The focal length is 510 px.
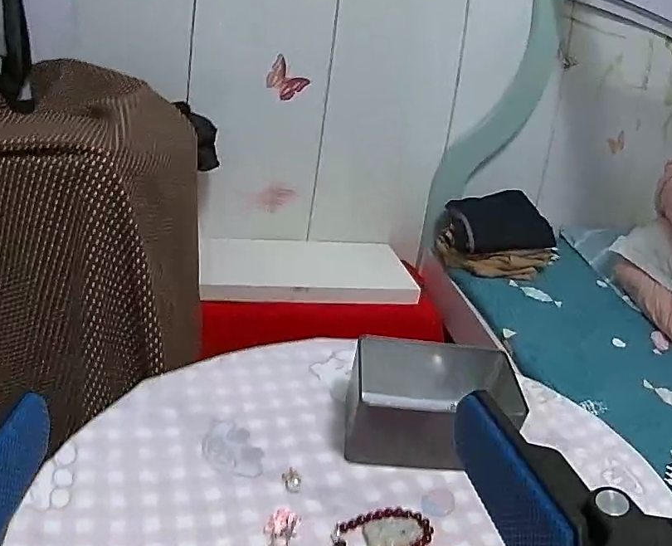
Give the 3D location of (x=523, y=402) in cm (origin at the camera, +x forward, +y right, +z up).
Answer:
(39.3, 15.7, -10.6)

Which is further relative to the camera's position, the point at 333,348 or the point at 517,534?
the point at 333,348

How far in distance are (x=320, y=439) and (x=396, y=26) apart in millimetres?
1270

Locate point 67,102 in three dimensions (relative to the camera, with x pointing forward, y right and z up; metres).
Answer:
(1.011, -0.610, 0.396)

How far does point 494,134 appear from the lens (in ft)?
5.013

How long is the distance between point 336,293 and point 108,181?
2.560 ft

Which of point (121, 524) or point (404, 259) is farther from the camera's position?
point (404, 259)

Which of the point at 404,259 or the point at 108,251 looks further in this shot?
the point at 404,259

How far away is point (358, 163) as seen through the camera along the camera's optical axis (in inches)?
59.70

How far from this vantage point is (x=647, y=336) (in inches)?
48.60

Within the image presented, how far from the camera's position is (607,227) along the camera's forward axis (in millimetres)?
1782

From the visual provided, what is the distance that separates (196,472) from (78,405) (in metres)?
0.508

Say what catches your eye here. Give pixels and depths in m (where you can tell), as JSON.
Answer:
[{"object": "teal sheet", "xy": [625, 364], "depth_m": 1.097}, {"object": "grey metal box", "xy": [425, 409], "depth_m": 0.378}, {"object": "dark red bead bracelet", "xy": [382, 538]}, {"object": "white board", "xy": [309, 289], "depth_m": 1.328}]

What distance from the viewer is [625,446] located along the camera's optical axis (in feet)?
1.464

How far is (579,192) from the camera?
1.696 m

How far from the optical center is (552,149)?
1.606 metres

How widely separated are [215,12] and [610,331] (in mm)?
1371

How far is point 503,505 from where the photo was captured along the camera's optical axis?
9.0cm
